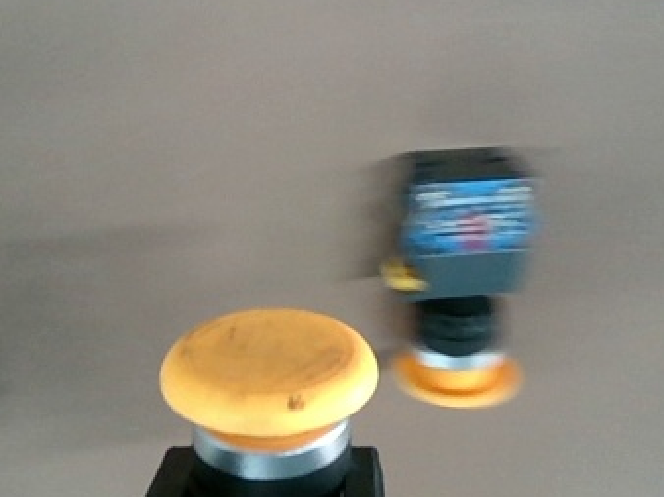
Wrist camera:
Any idea how wide the yellow button at <256, 372> is (mm)? Roughly is fine. Leave out the unit. 37
distance camera the yellow button at <256, 372>
I need it in mm. Roughly is fine. Leave out the unit. 129
